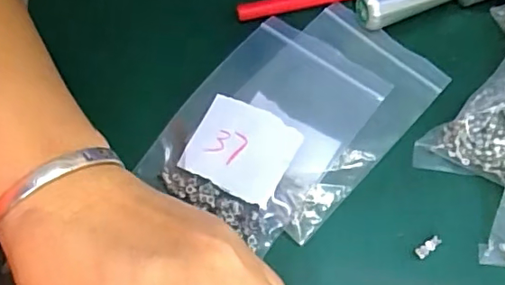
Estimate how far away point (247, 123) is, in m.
0.272
